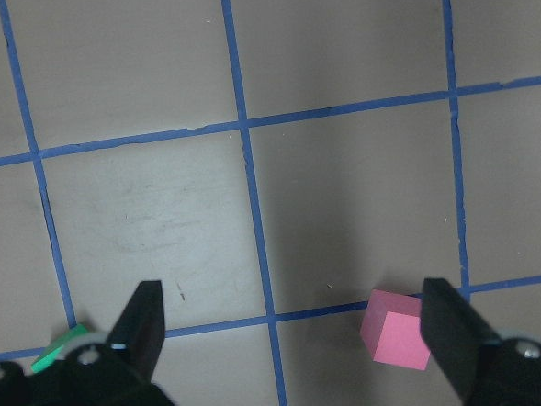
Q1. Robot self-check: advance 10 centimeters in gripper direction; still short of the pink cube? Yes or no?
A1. Yes

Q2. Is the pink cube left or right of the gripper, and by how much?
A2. Right by 12.3 centimeters

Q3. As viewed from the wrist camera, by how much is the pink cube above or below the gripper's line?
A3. Down by 17.4 centimeters

